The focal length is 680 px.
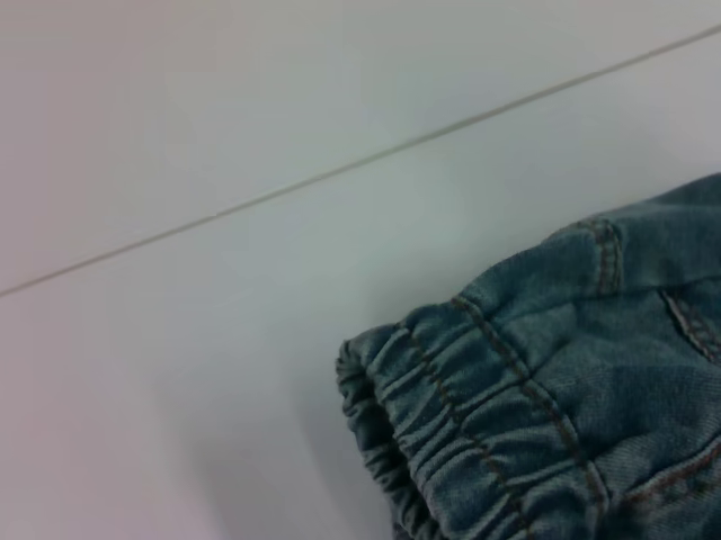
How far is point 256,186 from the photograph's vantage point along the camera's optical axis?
0.328 m

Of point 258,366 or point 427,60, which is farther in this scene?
point 427,60

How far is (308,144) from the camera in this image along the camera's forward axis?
339 millimetres

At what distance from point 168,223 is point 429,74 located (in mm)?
154

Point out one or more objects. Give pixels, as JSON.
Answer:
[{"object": "elastic waist", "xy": [473, 428]}]

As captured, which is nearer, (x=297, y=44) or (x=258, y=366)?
(x=258, y=366)

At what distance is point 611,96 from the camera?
0.341 meters

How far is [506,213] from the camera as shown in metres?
0.309

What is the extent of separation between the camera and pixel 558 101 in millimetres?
341

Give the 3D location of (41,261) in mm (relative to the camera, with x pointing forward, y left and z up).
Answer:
(315, 142, 5)

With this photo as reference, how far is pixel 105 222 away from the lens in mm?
322

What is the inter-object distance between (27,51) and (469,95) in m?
0.254

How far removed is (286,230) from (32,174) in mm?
136

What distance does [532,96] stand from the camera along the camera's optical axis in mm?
345

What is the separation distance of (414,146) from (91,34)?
0.210m

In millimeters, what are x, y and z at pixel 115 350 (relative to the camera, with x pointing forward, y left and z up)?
(291, 100, -33)

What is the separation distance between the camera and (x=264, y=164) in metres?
0.334
